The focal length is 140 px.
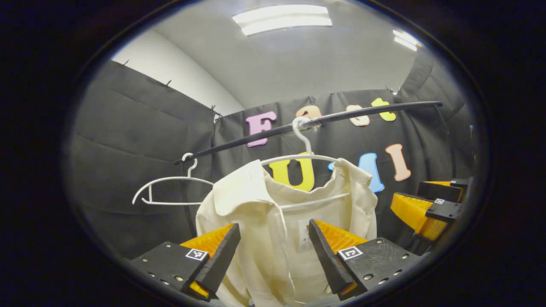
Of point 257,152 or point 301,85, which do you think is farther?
point 301,85

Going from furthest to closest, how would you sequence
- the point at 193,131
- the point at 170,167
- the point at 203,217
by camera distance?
the point at 193,131 > the point at 170,167 > the point at 203,217

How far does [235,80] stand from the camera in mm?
2343

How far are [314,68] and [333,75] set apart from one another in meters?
0.391

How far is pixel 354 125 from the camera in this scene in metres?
0.811

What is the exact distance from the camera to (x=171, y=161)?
0.750 metres

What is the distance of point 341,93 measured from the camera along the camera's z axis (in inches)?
36.96

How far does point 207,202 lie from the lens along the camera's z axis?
173 millimetres

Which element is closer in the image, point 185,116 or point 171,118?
point 171,118

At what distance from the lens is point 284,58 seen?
5.805 feet

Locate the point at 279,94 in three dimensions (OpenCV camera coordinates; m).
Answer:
(0.165, -1.499, 2.696)

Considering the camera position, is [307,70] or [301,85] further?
[301,85]

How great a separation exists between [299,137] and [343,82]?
2.669 m

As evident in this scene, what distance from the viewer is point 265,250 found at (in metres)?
0.169

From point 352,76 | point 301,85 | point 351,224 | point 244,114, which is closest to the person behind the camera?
point 351,224

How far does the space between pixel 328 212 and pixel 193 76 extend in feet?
8.245

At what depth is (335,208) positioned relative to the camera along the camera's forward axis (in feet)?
0.914

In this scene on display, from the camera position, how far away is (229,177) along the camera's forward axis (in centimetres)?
19.9

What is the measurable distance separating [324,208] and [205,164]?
3.307 ft

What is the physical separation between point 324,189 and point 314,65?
249.7 centimetres

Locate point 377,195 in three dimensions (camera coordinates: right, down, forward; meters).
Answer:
(0.674, 0.291, 0.643)

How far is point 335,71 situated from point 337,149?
6.707 ft

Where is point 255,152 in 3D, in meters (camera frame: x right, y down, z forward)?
(-0.129, -0.032, 1.044)
